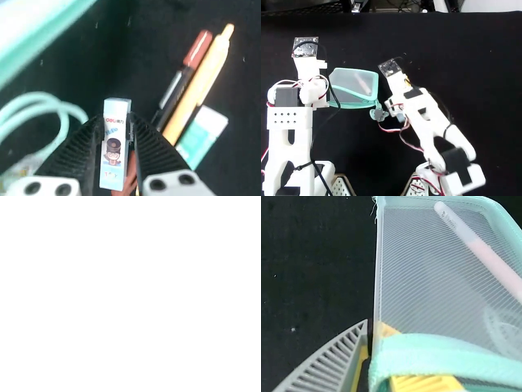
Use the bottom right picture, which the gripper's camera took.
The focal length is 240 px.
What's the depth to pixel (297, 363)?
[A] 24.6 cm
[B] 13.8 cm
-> [A]
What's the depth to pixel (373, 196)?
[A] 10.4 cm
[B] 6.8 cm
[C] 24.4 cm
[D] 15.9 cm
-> [C]
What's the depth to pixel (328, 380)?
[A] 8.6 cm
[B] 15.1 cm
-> [A]
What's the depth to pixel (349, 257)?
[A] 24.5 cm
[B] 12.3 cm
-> [A]
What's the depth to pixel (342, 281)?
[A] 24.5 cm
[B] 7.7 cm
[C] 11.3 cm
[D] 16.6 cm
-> [A]
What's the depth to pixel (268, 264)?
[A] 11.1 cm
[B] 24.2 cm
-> [B]
